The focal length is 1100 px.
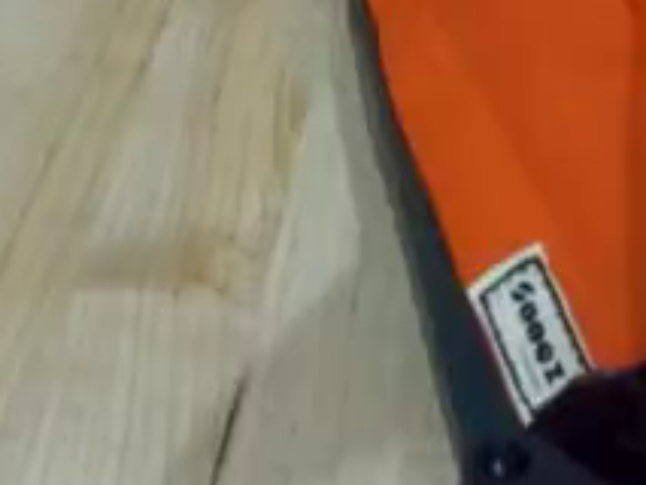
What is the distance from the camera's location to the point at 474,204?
0.708 feet

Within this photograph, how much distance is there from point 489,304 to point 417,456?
0.182 ft

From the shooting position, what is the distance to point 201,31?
32.0 centimetres

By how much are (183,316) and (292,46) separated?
0.292 ft

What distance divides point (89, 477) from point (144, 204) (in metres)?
0.073

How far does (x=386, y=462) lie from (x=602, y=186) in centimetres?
9.1

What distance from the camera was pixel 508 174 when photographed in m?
0.209

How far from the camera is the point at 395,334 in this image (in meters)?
0.269

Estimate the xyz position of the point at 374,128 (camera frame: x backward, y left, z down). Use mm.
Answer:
(-300, -15, -30)

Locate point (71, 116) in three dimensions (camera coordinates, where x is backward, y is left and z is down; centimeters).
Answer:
(-30.5, 6.6, -3.3)

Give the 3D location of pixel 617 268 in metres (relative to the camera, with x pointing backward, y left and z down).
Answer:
(-0.190, -0.052, 0.004)

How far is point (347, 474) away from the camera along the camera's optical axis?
0.251m

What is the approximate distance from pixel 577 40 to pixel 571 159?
0.069ft

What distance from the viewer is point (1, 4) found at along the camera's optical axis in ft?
1.069

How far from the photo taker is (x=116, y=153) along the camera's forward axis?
0.299 m

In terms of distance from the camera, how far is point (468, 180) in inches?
8.52

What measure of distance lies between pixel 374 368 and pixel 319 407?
16 mm

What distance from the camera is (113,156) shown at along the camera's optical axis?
298 mm
